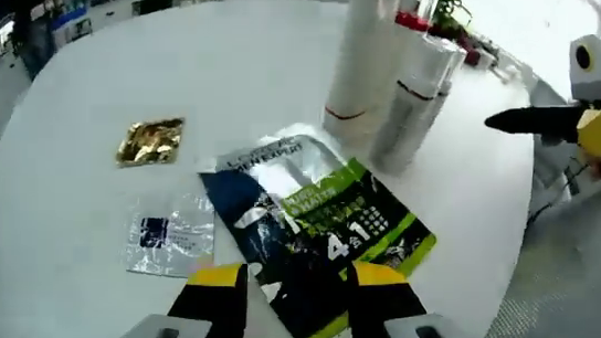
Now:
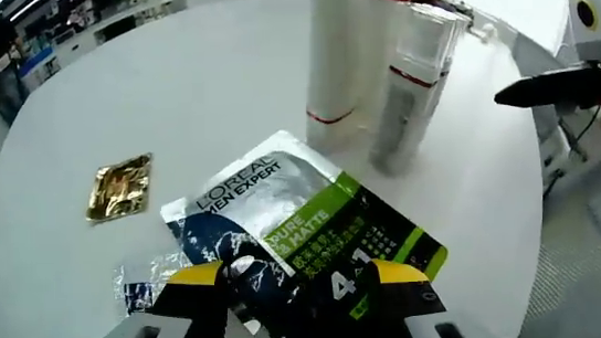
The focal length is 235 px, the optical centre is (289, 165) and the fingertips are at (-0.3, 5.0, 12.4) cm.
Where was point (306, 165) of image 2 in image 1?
[325, 148]
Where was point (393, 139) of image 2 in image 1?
[389, 141]
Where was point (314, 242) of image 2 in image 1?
[319, 211]
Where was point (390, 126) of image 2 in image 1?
[387, 129]
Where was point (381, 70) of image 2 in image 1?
[392, 83]
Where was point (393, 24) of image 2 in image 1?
[406, 48]
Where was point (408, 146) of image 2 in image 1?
[404, 149]
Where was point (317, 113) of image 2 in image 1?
[334, 109]
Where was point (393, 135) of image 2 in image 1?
[390, 137]
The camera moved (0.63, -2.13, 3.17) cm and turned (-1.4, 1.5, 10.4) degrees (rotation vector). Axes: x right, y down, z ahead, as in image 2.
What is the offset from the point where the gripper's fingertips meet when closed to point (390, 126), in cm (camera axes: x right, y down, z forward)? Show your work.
Match in image 1: (387, 129)
Lens distortion: too large to triangulate
Estimated depth ≈ 13.8 cm
Right of the camera ≈ 6.4 cm
Down from the camera ≈ -2.5 cm
Offset = (right, down, depth) − fingertips = (6.4, -2.5, 13.8) − (-0.3, 5.0, 12.4) = (6.7, -7.5, 1.4) cm
Would the fingertips close on that exact spot? no
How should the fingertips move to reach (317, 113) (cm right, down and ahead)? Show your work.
Match in image 1: (334, 109)
Lens distortion: small
Without the rotation = (334, 109) rotated by (1.4, -1.5, -10.4) degrees = (317, 96)
Parallax in y = 96 − 113 = -17 px
Pixels from centre = 96 − 165 = -69 px
Depth = (focal length × move down − pixels from centre × move ahead) ÷ parallax = (235 × (-2.13) − (-69) × 3.17) ÷ (-17) = (-500.55 − (-218.73)) ÷ (-17) = -281.82 ÷ (-17) = 16.6 cm
Right of the camera = (x − centre x) × depth ÷ focal length = (317 − 289) × 16.6 ÷ 235 = 2.0 cm
Down from the camera = (y − centre y) × depth ÷ focal length = (113 − 165) × 16.6 ÷ 235 = -3.7 cm
Offset = (right, down, depth) − fingertips = (2.0, -3.7, 16.6) − (-0.3, 5.0, 12.4) = (2.3, -8.7, 4.2) cm
Would the fingertips close on that exact spot? no
